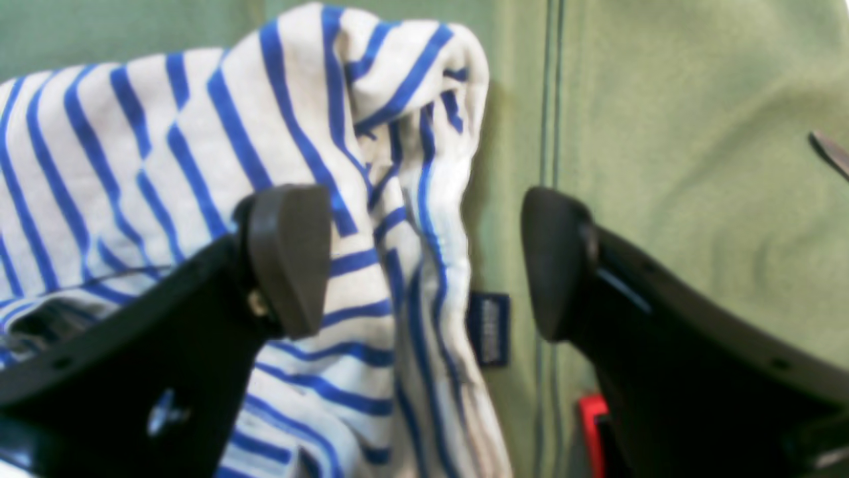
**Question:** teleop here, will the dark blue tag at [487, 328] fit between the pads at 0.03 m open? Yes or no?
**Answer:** yes

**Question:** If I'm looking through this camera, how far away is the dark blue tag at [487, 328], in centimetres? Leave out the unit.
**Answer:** 15.4

